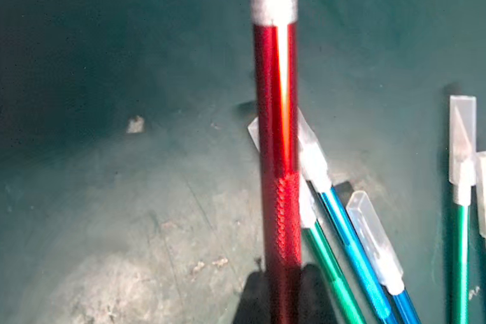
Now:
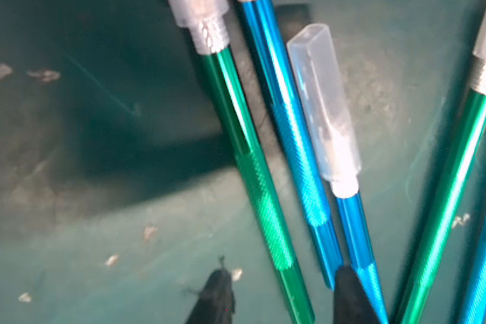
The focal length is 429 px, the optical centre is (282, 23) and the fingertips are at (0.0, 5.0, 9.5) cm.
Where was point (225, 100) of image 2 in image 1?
[318, 251]
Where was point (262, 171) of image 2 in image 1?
[346, 291]
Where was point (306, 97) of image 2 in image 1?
[362, 237]
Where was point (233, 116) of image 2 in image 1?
[323, 260]
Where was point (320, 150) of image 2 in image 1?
[376, 267]
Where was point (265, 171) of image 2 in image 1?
[348, 289]
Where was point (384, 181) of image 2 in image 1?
[417, 276]
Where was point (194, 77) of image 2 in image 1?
[302, 242]
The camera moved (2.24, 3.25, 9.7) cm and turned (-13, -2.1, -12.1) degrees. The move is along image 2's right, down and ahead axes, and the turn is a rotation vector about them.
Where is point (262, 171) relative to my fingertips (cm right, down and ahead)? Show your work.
Same point in image 1: (346, 291)
Lens distortion: small, but non-square pixels can throw off triangulation
Depth by eye ≈ 11.3 cm
Right of the camera ≈ -0.5 cm
Down from the camera ≈ 3.6 cm
Offset = (right, down, depth) − fingertips = (-0.5, 3.6, 11.3) − (0.0, 5.0, 9.5) = (-0.5, -1.4, 1.8) cm
If I closed now, would that point be between the fingertips? no
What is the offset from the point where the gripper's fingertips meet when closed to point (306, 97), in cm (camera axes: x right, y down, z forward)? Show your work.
Same point in image 1: (362, 237)
Lens distortion: small, but non-square pixels can throw off triangulation
Depth by eye ≈ 11.0 cm
Right of the camera = (x − centre x) × depth / focal length = (306 − 282) × 11.0 / 429 = 0.6 cm
Down from the camera = (y − centre y) × depth / focal length = (97 − 23) × 11.0 / 429 = 1.9 cm
Offset = (right, down, depth) − fingertips = (0.6, 1.9, 11.0) − (0.0, 5.0, 9.5) = (0.6, -3.1, 1.5) cm
If I closed now, would that point be between the fingertips? no
